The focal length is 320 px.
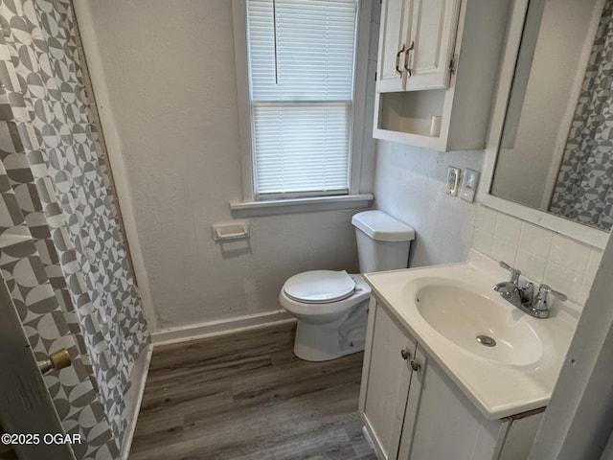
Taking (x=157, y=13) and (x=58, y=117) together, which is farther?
(x=157, y=13)

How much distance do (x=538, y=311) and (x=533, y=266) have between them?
162 mm

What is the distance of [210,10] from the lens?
1.60 meters

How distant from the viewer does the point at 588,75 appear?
36.4 inches

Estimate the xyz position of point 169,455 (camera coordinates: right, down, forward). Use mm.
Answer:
(-618, 1014, 1441)

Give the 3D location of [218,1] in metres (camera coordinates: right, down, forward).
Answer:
(-0.44, -1.13, 1.59)

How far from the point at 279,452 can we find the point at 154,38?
2.04 meters

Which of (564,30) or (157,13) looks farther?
(157,13)

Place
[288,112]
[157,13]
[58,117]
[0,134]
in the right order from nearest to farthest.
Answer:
[0,134] < [58,117] < [157,13] < [288,112]

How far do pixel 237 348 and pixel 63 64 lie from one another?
5.66 feet

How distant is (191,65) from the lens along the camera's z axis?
1.65 metres

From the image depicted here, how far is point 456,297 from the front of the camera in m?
1.19

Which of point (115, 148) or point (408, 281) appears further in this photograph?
point (115, 148)

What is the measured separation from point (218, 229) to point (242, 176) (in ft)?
1.16

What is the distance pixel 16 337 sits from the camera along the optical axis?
0.47 meters

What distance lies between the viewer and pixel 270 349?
6.80ft

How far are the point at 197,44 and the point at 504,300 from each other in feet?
5.87

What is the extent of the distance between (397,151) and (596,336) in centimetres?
160

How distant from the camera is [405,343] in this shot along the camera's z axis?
1048 millimetres

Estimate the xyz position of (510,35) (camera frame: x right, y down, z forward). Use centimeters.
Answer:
(69, -65, 108)

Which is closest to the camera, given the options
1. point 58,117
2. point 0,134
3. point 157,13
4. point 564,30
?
point 0,134

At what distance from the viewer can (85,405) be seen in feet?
3.57

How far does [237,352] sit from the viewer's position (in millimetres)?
2049
